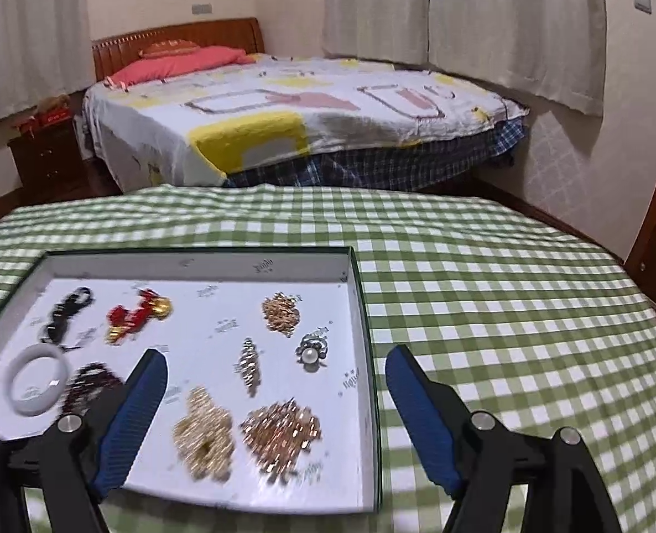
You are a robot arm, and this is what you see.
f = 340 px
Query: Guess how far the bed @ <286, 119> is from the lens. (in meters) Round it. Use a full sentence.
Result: From the viewpoint of this photo, the bed @ <286, 119> is 0.56 m away.
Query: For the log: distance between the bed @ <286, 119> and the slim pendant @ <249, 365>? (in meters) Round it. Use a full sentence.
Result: The segment joining the bed @ <286, 119> and the slim pendant @ <249, 365> has a length of 0.47 m.
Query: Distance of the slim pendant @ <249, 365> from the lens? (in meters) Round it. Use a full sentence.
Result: The slim pendant @ <249, 365> sits 0.23 m from the camera.
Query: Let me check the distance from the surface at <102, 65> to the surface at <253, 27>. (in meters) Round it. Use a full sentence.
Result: The estimated distance from the surface at <253, 27> to the surface at <102, 65> is 1.29 m.
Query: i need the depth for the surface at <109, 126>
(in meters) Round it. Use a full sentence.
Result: From the lens, the surface at <109, 126> is about 1.00 m away.
